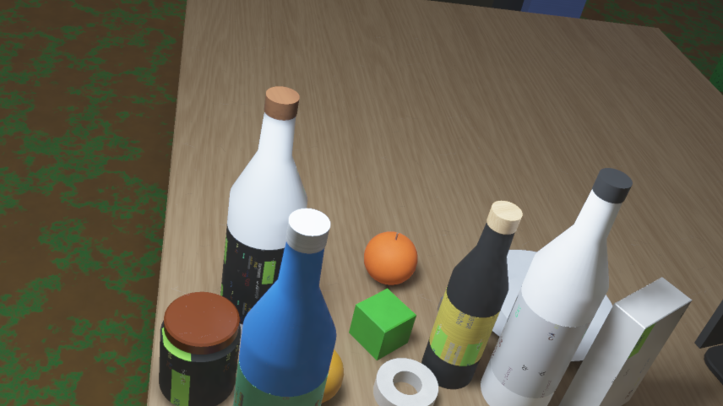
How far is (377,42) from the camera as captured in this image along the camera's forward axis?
1.49 m

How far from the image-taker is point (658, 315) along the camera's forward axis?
2.439ft

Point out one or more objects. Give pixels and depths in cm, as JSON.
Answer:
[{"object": "box", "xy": [625, 349], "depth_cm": 75.0}, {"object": "bottle", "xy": [555, 306], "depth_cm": 71.9}]

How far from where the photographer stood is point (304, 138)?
3.856 feet

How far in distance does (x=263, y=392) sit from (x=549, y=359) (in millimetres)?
305

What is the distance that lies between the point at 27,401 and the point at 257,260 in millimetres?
898

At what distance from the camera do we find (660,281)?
2.579 ft

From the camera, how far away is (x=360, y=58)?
1420mm

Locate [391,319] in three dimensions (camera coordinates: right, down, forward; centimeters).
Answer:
(3.3, 12.8, 83.7)

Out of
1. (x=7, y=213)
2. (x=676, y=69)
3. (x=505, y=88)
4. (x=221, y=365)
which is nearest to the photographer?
(x=221, y=365)

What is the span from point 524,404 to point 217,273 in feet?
1.26

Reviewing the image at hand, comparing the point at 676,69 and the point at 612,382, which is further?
the point at 676,69

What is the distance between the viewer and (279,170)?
0.71 meters

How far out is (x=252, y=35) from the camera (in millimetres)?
1414

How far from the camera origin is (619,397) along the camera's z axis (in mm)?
831

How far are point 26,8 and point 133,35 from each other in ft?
1.24

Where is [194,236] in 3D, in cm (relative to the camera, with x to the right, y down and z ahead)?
(-20.9, 4.2, 95.7)

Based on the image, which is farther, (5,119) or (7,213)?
(5,119)
